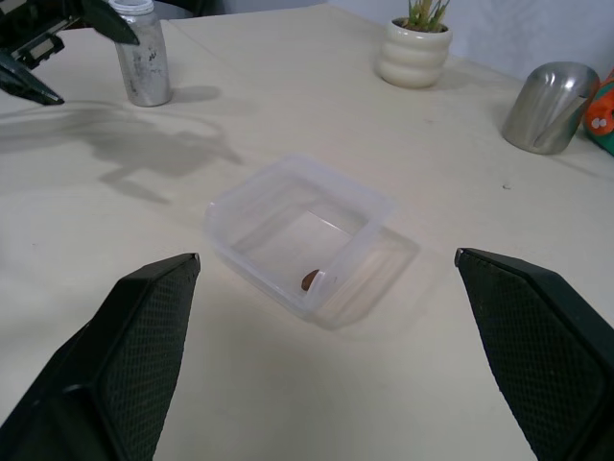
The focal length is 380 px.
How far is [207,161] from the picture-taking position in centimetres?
38.9

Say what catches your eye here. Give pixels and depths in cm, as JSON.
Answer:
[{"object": "jar", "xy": [145, 62], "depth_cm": 41.9}]

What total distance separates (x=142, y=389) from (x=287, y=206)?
0.931 ft

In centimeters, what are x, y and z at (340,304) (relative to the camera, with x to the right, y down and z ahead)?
(2.8, 5.4, 27.1)

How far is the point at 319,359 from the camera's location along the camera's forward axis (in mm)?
238

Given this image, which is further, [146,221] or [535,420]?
[146,221]

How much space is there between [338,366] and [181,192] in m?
0.214

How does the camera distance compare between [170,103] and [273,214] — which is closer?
[273,214]

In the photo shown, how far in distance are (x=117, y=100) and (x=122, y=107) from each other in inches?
0.85

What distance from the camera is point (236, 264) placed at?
0.925ft

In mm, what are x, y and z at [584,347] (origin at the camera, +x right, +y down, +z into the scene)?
(46, 19, 59)

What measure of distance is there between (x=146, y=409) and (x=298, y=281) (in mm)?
216

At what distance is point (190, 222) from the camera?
32.2cm

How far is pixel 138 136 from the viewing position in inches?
16.36

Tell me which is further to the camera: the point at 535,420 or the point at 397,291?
the point at 397,291

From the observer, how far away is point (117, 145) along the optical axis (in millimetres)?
400

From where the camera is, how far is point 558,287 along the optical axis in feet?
0.231

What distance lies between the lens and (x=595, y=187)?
0.412 m
